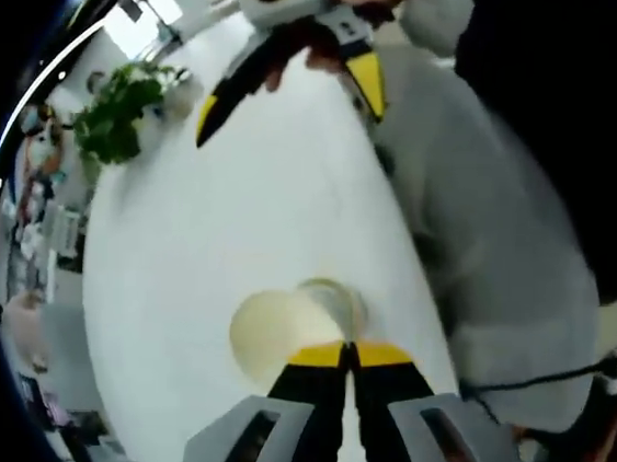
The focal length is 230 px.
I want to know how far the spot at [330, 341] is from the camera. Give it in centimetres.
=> About 10.4 cm from the camera.
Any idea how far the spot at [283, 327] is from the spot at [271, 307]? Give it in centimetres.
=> Around 1.2 cm.
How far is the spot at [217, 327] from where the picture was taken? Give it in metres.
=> Approximately 0.333 m.
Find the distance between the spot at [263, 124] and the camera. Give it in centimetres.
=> The depth is 42.8 cm.
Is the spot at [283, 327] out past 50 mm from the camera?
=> Yep
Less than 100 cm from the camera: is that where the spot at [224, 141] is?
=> Yep
